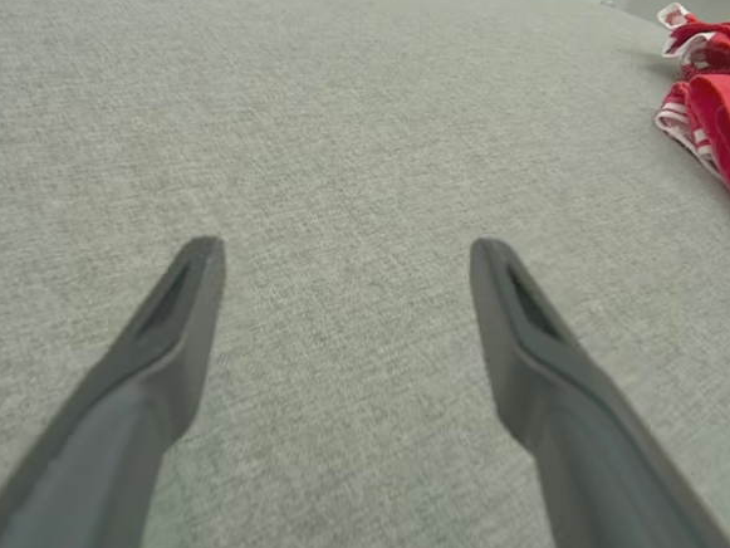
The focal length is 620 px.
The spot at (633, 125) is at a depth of 30.0 centimeters.
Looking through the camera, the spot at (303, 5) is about 29.6 centimeters away.
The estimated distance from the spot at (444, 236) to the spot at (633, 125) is 16.9 centimeters.
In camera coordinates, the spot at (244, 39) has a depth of 24.4 centimeters.
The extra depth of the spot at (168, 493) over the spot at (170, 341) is 3.0 centimeters.
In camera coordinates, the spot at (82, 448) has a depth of 6.8 centimeters.
